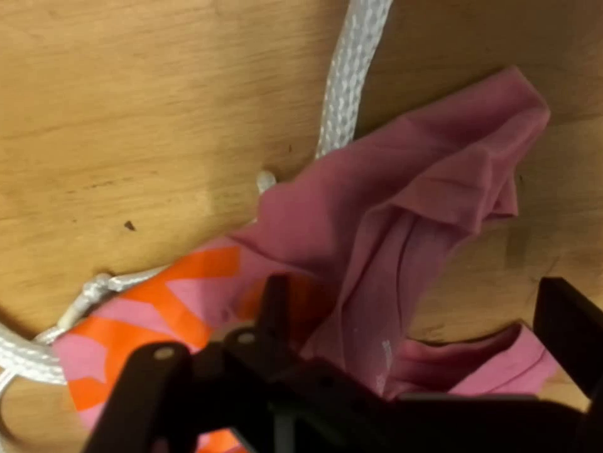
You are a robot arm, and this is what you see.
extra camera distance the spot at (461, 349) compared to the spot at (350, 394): 0.11 m
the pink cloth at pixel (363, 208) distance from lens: 0.16 m
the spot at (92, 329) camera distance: 0.18 m
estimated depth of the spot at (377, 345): 0.16 m
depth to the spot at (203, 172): 0.18 m
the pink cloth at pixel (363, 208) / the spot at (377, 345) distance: 0.05 m
